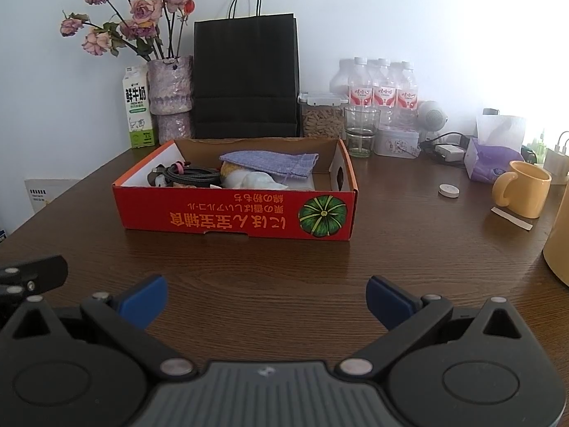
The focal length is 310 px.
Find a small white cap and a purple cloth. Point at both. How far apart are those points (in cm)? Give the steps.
Small white cap: at (448, 190), depth ~ 49.0 cm
Purple cloth: at (297, 166), depth ~ 47.1 cm
Offset in the image plane ~ 28.6 cm
Depth offset = 49.0 - 47.1 = 1.9 cm
Straight-line distance = sqrt(offset in the image plane**2 + depth offset**2) = sqrt(28.6**2 + 1.9**2) = 28.7 cm
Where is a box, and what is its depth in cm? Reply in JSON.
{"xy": [322, 213], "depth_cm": 36.6}
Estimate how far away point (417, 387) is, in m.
0.045
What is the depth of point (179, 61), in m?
0.682
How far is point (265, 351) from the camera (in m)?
0.244
